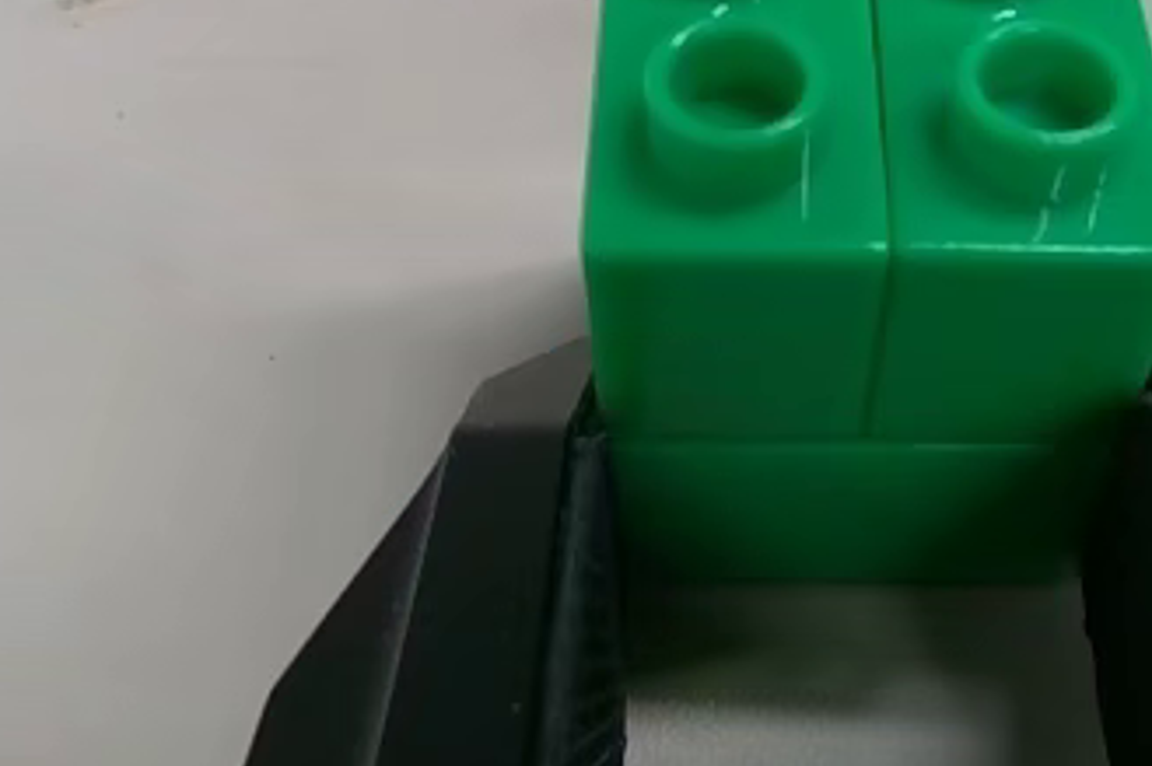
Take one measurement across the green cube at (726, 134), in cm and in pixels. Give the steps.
Physical size ≈ 1.6 cm
Edge pixels: (593, 134), (880, 134)
Size in the image = 880 - 593 = 287 px
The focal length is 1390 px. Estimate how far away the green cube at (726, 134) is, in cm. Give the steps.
Depth = focal length × physical size / size in the image = 1390 × 1.6 / 287 = 7.7 cm
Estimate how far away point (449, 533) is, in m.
0.073
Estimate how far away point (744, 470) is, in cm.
8.9
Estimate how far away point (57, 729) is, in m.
0.089
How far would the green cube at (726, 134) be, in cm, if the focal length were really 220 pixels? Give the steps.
Depth = focal length × physical size / size in the image = 220 × 1.6 / 287 = 1.2 cm
